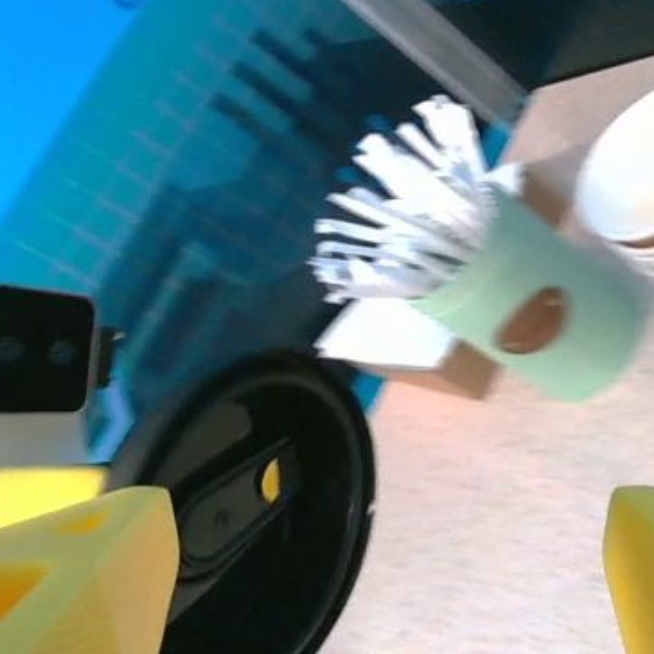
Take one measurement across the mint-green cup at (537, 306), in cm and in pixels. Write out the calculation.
True size ≈ 9.8 cm
Opposite edges: (500, 361), (578, 247)
Size in pixels = sqrt((578 - 500)^2 + (361 - 247)^2) = 138 px
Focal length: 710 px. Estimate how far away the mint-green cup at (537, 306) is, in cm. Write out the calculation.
Depth = focal length * true size / size in pixels = 710 * 9.8 / 138 = 50.4 cm
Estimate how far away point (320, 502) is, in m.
0.200
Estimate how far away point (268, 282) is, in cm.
77.7
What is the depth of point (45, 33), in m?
0.668
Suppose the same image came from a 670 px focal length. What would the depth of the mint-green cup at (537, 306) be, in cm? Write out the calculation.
Depth = focal length * true size / size in pixels = 670 * 9.8 / 138 = 47.6 cm
